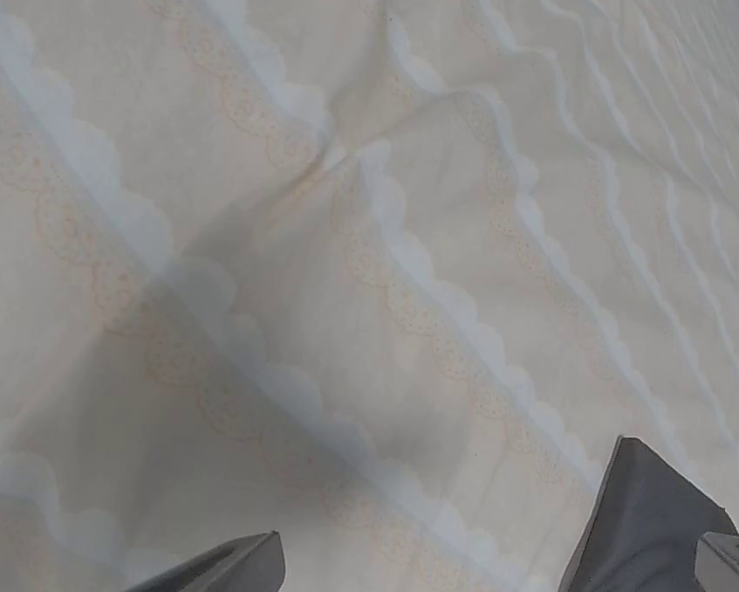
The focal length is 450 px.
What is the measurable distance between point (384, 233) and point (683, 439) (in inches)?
11.42

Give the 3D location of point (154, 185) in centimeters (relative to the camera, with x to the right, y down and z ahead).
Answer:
(-7.3, -3.7, 15.1)

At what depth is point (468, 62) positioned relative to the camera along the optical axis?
8.80 inches

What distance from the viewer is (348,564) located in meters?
0.160

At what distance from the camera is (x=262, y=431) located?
157 millimetres

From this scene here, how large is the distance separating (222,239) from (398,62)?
116 millimetres

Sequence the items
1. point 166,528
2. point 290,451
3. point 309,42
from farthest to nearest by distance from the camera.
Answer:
point 309,42
point 290,451
point 166,528

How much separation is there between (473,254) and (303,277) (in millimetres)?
84

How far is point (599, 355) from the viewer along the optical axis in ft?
0.814

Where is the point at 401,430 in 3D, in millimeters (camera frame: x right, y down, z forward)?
(12, 55, 181)

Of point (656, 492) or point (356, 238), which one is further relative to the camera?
point (656, 492)

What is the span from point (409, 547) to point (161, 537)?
9.7 centimetres

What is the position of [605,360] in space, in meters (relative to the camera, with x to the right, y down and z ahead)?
(0.144, 0.039, 0.250)

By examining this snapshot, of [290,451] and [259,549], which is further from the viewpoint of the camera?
[290,451]

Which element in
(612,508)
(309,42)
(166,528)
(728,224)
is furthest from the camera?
(728,224)

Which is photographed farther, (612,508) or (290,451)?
(612,508)

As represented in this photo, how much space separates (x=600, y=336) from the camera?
9.84 inches

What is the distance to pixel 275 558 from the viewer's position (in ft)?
0.314

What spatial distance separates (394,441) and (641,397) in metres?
0.192

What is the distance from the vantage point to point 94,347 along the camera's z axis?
0.136 metres

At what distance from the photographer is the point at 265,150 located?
0.171 m

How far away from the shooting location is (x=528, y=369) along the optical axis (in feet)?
0.719

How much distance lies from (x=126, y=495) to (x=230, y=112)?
0.135 metres
